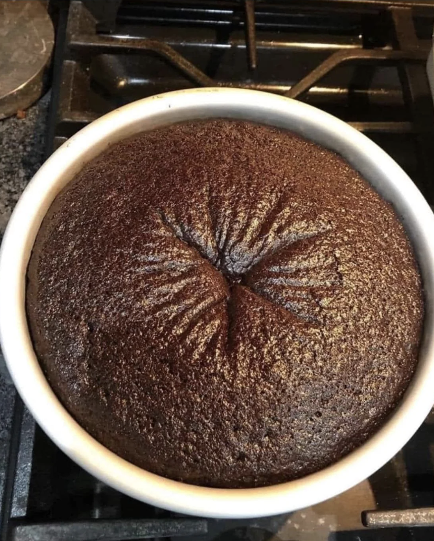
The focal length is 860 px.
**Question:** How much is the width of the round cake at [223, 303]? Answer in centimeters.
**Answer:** about 22.3 cm

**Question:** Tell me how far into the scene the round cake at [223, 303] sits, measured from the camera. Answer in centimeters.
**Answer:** about 48.0 cm

